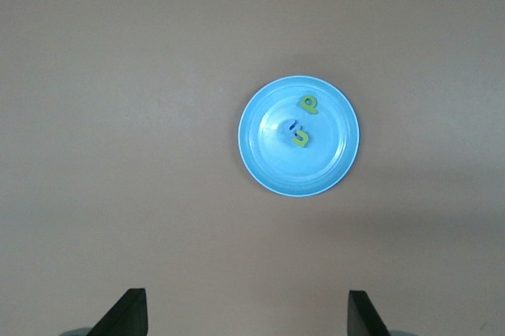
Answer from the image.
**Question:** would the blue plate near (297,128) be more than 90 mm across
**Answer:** yes

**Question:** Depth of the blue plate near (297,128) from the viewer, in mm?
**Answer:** 572

